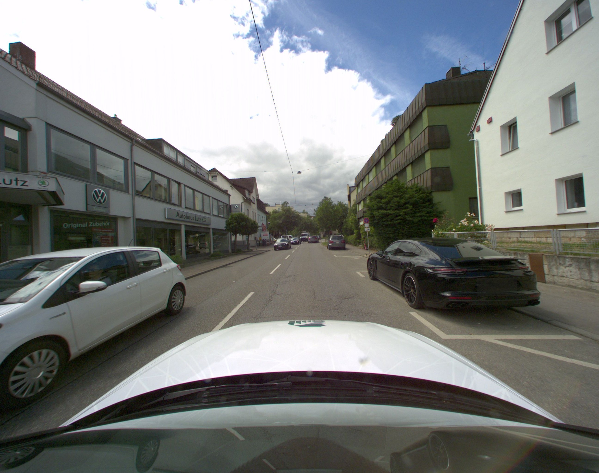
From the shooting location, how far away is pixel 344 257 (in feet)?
48.3

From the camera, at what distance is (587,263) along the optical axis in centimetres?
477

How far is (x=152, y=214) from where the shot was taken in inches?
571

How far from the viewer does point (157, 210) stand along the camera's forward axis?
14.9 m

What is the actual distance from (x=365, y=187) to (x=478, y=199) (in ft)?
70.3

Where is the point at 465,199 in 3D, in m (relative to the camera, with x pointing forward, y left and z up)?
(14.91, -10.78, 2.37)

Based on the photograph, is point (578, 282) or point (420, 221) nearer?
point (578, 282)

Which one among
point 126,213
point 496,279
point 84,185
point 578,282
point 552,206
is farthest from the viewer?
point 126,213

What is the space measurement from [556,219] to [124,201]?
19167 mm

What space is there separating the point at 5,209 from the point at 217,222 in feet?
55.6

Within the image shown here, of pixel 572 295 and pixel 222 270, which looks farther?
pixel 222 270

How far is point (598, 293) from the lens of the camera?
4554mm

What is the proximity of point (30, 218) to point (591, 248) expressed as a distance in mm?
16745

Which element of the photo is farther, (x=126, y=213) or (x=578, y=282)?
(x=126, y=213)

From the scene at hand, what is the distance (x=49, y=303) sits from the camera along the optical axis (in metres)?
2.50

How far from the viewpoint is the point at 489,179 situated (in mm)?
10403

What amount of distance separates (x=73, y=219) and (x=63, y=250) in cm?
1222

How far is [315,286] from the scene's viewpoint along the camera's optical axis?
671 centimetres

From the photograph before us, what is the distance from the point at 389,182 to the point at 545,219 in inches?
379

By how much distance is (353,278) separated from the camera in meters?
7.56

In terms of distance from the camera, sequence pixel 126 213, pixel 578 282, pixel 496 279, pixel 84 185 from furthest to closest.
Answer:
1. pixel 126 213
2. pixel 84 185
3. pixel 578 282
4. pixel 496 279

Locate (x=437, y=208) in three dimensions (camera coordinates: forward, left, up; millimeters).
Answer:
(14933, -8939, 1726)

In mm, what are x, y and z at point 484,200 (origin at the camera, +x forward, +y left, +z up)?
(10738, -8658, 1633)
